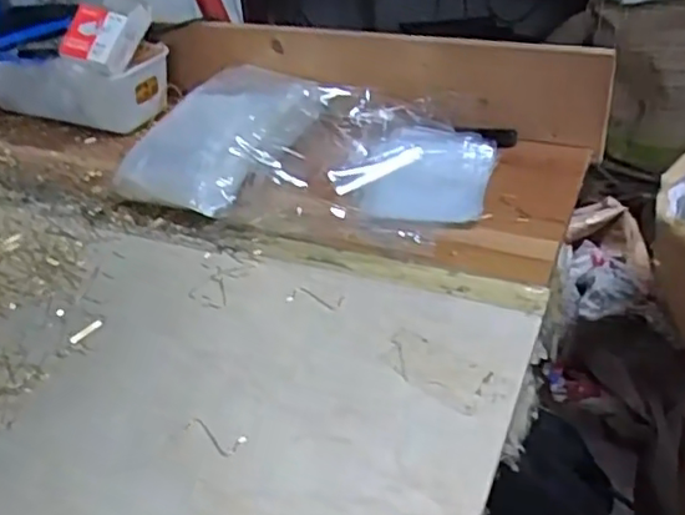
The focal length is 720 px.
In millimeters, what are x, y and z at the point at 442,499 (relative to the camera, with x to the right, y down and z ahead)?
(49, 117, 349)

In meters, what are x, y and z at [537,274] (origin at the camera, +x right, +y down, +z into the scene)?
(0.131, 0.012, 0.481)

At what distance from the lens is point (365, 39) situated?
0.622m

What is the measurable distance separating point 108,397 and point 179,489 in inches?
3.40

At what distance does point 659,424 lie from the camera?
0.695 m

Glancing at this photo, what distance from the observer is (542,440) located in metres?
0.601

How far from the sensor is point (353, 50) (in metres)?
0.632

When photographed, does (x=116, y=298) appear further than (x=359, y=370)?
Yes

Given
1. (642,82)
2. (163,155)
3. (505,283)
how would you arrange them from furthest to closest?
(642,82), (163,155), (505,283)

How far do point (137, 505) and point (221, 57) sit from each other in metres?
0.478

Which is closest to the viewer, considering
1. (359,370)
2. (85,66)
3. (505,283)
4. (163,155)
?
(359,370)

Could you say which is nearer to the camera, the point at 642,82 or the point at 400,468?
the point at 400,468

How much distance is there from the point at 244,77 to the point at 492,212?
0.265 meters

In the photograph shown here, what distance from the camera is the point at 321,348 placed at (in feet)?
1.455

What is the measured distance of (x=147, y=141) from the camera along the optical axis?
58.9 cm

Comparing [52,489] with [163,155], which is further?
[163,155]

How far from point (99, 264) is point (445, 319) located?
25.9 cm

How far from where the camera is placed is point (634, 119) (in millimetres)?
1732

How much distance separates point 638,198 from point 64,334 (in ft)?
5.172

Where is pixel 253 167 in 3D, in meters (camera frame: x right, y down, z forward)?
(-0.068, -0.069, 0.547)

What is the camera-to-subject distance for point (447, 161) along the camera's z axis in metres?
0.575

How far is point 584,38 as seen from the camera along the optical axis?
186.3cm

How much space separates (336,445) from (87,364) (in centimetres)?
17.1
